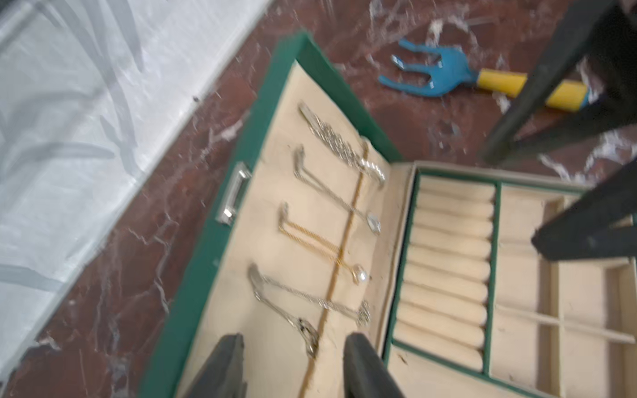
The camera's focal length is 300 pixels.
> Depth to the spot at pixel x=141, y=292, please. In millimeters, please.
396 millimeters
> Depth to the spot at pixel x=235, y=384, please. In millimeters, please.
90 millimeters
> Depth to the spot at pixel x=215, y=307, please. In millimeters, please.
171 millimeters
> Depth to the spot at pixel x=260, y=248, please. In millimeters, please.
198 millimeters
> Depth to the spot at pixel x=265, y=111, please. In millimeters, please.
180 millimeters
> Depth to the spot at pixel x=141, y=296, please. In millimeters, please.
394 millimeters
